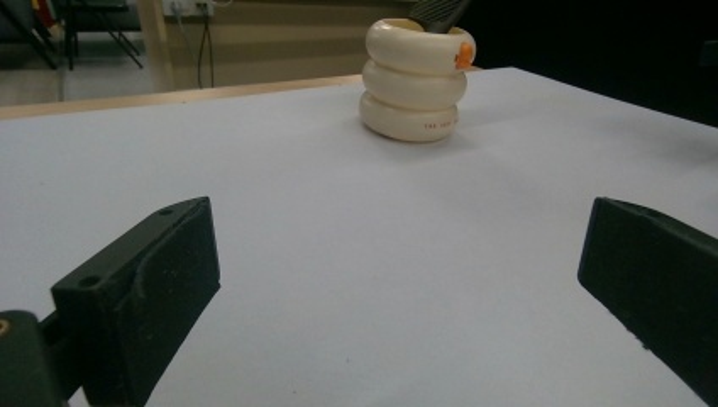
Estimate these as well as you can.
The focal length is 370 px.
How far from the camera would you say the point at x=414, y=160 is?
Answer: about 12.9 in
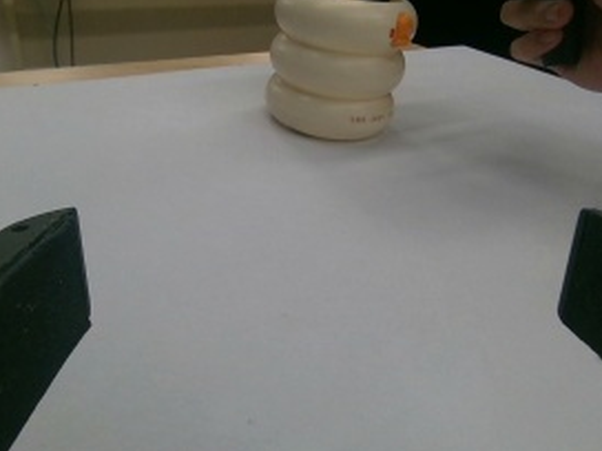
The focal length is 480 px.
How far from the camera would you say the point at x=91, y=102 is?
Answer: about 14.2 in
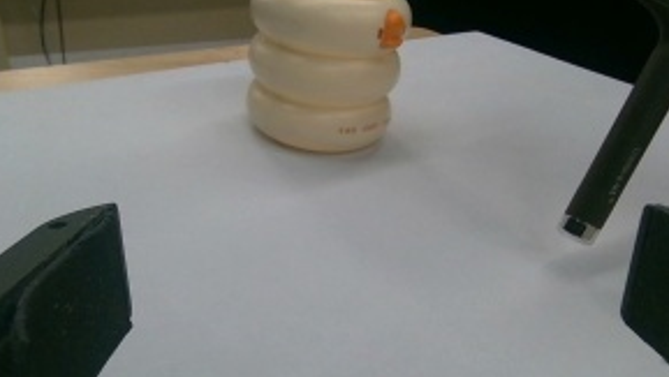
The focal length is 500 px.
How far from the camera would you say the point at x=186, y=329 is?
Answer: about 7.7 in
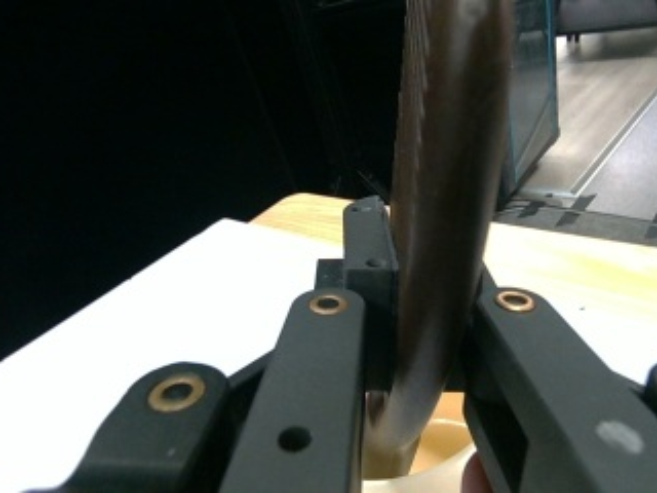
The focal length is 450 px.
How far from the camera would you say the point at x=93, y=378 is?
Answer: about 13.8 in
